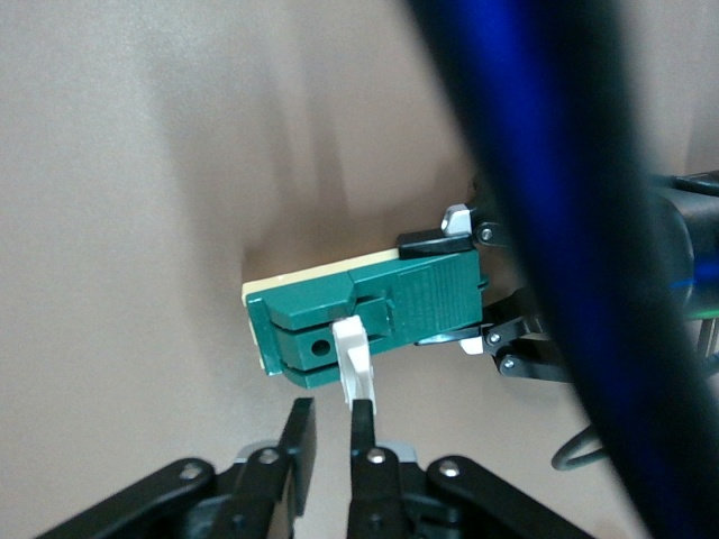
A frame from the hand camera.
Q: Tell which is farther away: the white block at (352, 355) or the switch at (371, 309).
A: the switch
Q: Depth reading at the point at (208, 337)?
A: 22.9 centimeters
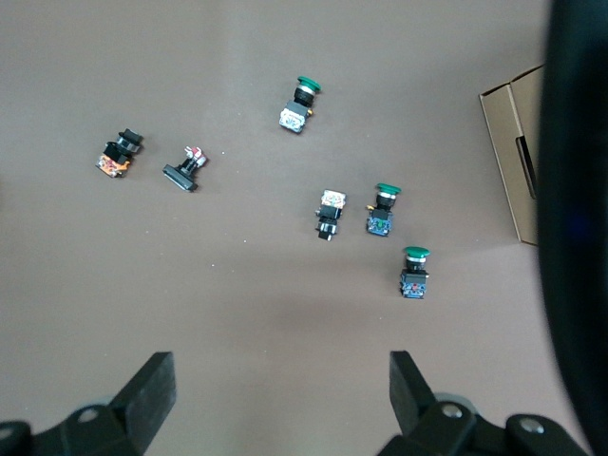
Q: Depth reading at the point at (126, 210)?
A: 60.6 centimeters
